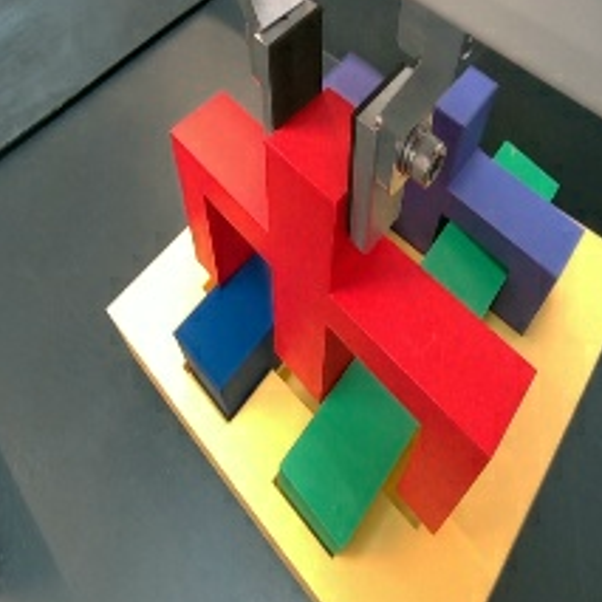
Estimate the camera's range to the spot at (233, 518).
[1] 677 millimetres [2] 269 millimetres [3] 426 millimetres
[2]
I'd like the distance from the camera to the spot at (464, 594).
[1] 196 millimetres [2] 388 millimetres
[1]
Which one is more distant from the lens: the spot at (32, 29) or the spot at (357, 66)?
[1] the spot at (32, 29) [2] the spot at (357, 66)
[1]
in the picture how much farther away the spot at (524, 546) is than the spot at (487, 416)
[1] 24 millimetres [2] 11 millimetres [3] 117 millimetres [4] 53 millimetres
[3]
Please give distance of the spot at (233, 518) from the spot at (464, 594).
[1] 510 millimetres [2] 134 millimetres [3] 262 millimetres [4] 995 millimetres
[2]
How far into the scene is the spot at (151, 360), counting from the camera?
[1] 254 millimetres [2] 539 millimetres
[1]
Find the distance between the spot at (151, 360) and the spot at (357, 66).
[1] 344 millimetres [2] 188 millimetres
[2]
